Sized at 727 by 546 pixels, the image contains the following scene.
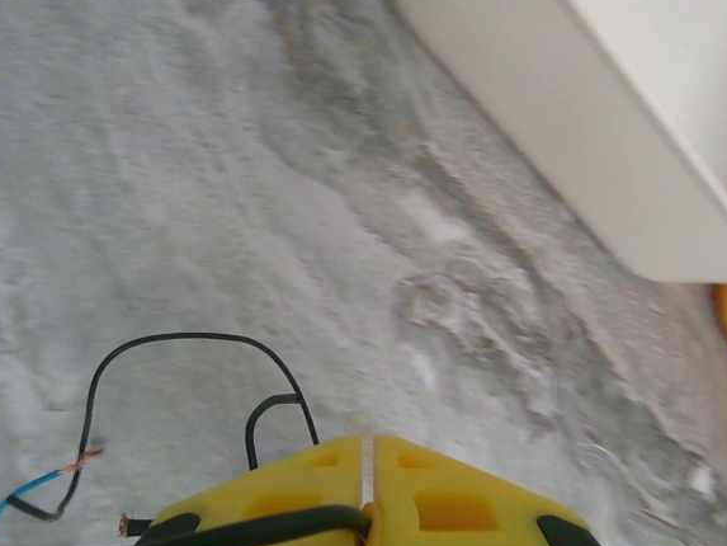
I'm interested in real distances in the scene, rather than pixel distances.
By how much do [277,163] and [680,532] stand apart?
0.289 metres

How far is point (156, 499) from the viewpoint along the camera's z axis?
0.162 meters

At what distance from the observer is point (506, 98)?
210 millimetres

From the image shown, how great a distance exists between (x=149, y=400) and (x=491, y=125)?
19.0 centimetres

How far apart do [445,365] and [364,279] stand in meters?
0.053

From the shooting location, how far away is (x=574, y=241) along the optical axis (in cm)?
25.6

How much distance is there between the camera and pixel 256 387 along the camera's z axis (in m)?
0.179

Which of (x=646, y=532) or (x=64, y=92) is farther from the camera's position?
(x=646, y=532)

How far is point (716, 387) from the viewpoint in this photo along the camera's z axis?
0.297 metres

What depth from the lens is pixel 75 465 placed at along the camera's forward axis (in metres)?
0.153

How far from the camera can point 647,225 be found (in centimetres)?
21.9

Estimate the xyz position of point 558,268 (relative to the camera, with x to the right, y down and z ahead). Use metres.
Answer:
(0.098, -0.002, 0.249)

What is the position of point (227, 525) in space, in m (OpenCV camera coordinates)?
(-0.016, 0.030, 0.059)

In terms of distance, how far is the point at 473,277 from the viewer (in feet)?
0.742

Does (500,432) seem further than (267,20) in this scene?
Yes

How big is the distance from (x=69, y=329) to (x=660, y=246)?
0.790 feet

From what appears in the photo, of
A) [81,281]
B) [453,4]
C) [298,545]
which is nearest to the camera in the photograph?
[298,545]

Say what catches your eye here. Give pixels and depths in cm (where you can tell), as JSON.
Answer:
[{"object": "black strand", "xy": [241, 531]}, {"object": "marbled table", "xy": [203, 163], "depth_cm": 17.9}]
